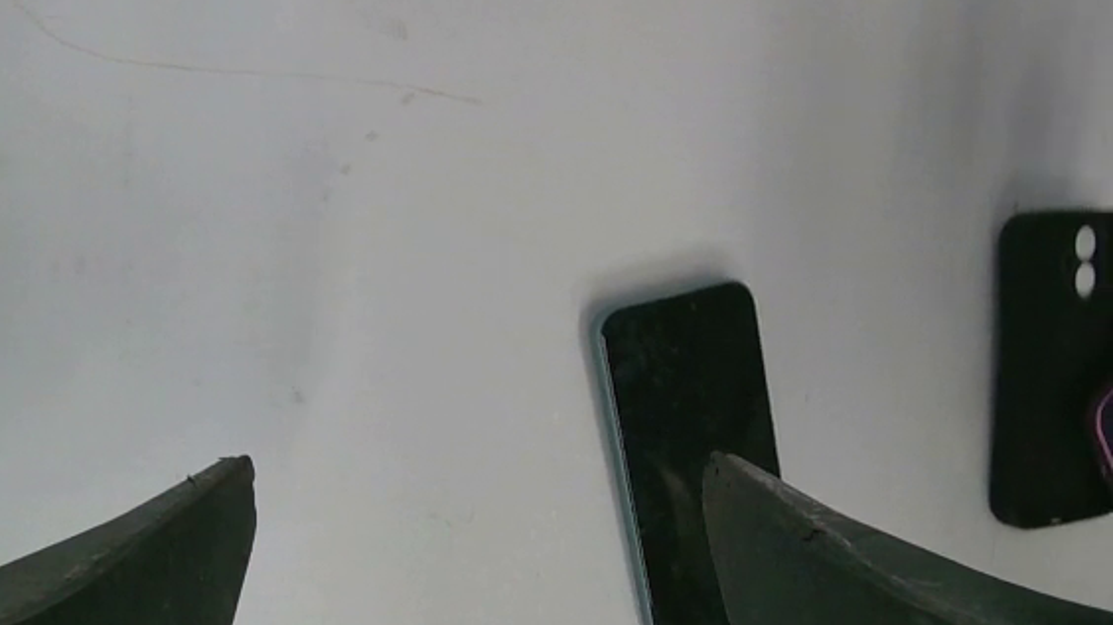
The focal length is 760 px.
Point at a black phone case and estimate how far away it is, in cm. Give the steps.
Pixel: (1054, 367)
Edges: (1050, 211), (1050, 523)
Apparent size = 523 - 211 = 312 px
Actual size ≈ 15.0 cm
Distance from the camera = focal length · actual size / apparent size = 760 · 15.0 / 312 = 36.5 cm
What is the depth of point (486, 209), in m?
0.28
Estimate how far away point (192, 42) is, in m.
0.25
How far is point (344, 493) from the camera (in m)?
0.28
